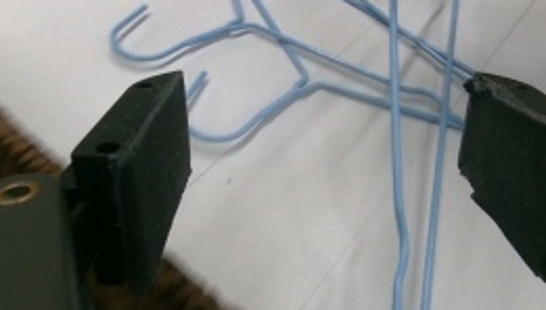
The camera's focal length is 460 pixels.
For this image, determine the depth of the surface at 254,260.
9.4 inches
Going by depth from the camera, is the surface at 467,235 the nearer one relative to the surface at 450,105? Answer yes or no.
yes
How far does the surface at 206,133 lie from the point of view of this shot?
11.3 inches
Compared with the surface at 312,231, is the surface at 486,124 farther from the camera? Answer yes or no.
no
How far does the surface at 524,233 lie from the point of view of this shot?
3.4 inches
